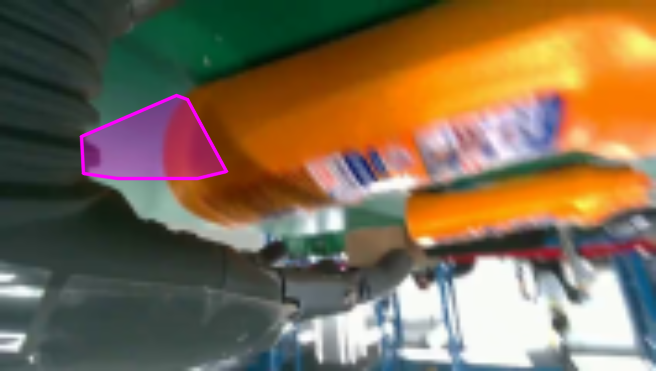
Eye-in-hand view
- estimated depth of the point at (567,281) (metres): 2.95
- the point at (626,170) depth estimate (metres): 0.37
